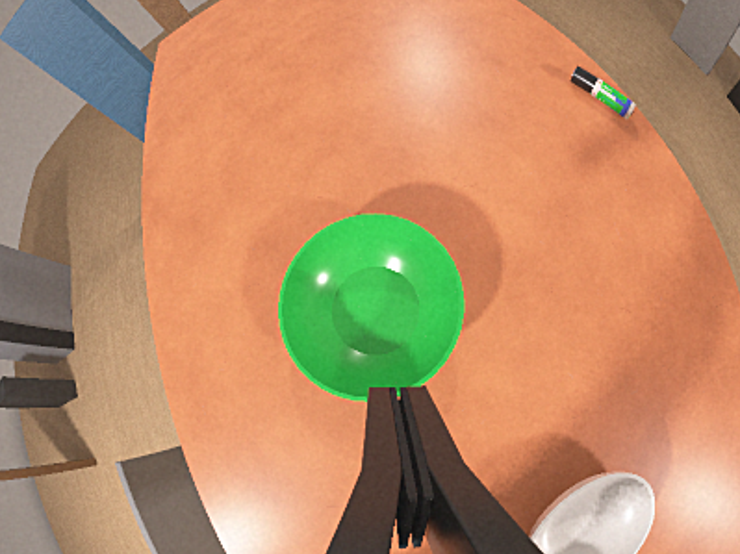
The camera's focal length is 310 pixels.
Would you say the spot at [140, 71] or the battery at [603, 91] is farther from the camera?

The farther one is the spot at [140, 71].

Along the viewing direction, how far away is the bowl at [370, 306]? Roughly is fine.

22cm or so.

How far is the battery at [603, 91] from the bowl at [370, 306]? Roughly is fine.

Estimated: 31cm.

What's the depth to the spot at [206, 543]? Roughly is fine.

The camera is 92cm from the spot at [206, 543].

Depth reading at the spot at [256, 465]? Roughly is fine.

Close to 22cm.

Which lies at a shorter distance from the camera: the spot at [264, 471] or the spot at [637, 321]?

Looks like the spot at [637, 321].

